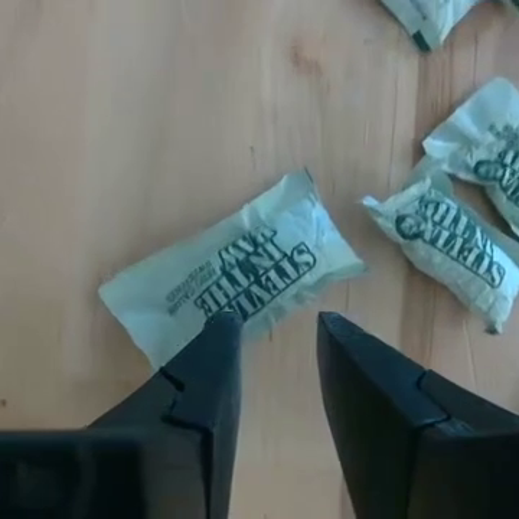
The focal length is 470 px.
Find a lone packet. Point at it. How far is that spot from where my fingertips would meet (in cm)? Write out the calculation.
Where the fingertips would meet: at (289, 338), depth: about 10.9 cm
Lone packet: at (191, 312), depth: about 11.5 cm
Forward = object depth - fingertip depth = 11.5 - 10.9 = 0.6 cm
Right of the fingertips: about -2.3 cm
Down from the fingertips: about -0.5 cm
Straight-line distance = sqrt(forward^2 + right^2 + down^2) = sqrt(0.6^2 + (-2.3)^2 + (-0.5)^2) = 2.4 cm
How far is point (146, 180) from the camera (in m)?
0.118
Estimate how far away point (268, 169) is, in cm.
12.2
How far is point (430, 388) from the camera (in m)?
0.071
